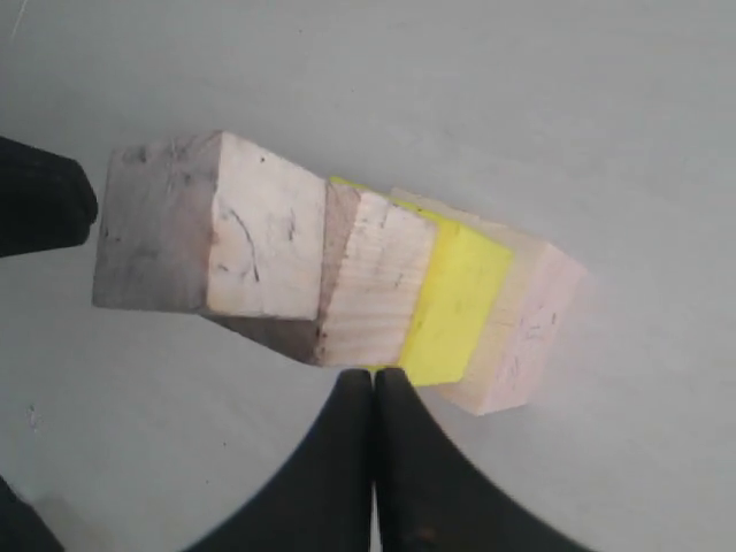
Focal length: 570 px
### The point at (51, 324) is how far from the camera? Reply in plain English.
The camera is separated from the point at (51, 324) by 53.5 centimetres.

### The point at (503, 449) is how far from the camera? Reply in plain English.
The camera is separated from the point at (503, 449) by 30.4 centimetres.

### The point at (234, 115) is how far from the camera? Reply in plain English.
The camera is separated from the point at (234, 115) by 45.5 centimetres.

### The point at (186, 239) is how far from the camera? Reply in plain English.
The camera is separated from the point at (186, 239) by 12.2 centimetres.

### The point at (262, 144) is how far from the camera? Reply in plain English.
The camera is separated from the point at (262, 144) by 43.3 centimetres.

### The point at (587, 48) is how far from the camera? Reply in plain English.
The camera is separated from the point at (587, 48) by 31.7 centimetres.

